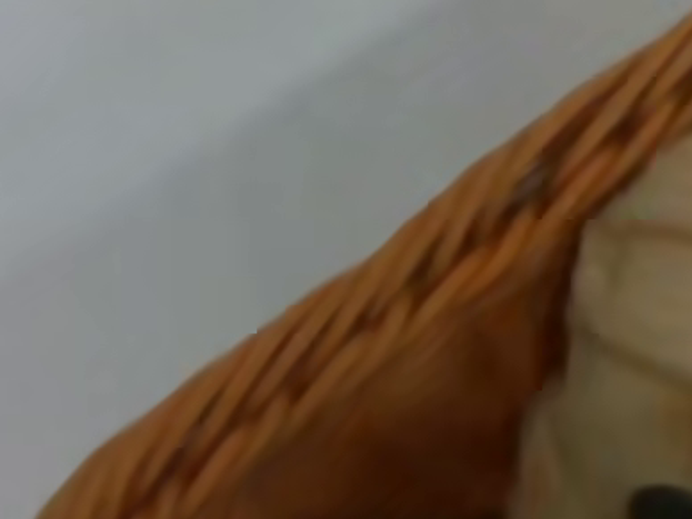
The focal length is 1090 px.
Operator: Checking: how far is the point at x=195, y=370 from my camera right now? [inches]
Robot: about 9.9 inches
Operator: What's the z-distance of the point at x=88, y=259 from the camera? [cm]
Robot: about 26.1 centimetres
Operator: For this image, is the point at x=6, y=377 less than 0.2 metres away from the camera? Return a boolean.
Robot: false
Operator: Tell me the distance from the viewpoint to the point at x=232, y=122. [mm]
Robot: about 267 millimetres
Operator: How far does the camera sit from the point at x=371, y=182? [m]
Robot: about 0.261 metres
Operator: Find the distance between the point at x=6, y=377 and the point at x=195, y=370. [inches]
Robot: about 1.7 inches
